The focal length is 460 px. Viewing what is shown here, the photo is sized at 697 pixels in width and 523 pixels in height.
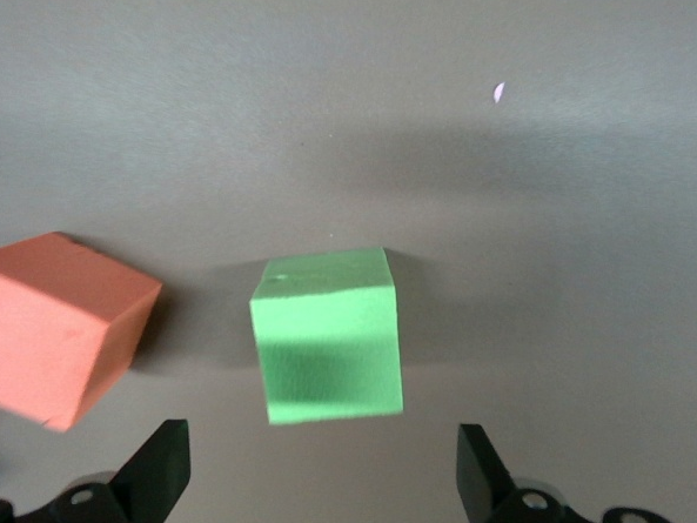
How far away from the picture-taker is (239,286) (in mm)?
248

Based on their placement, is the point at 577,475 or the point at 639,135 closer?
the point at 639,135

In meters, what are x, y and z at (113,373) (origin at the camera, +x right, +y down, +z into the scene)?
(-0.121, 0.057, 0.232)

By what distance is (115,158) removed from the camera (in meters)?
0.230

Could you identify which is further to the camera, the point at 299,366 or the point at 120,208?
the point at 120,208

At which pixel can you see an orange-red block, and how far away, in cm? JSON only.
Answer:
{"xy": [54, 329], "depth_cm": 19.0}

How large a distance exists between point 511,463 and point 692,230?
0.170m

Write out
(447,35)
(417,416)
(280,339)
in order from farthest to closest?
1. (417,416)
2. (447,35)
3. (280,339)

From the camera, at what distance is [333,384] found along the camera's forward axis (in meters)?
0.198

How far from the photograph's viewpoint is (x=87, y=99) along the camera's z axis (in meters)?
0.223

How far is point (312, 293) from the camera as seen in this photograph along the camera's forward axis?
191mm

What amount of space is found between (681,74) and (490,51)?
95 mm

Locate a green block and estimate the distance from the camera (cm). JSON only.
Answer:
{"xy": [329, 336], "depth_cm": 19.3}

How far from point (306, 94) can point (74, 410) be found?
0.592 feet

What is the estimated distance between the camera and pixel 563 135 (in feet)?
0.753

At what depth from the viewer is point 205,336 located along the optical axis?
25.5 cm

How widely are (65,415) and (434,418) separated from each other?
0.193m

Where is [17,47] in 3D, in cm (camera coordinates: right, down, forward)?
(-15.5, -10.0, 21.6)

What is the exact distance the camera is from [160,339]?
255mm
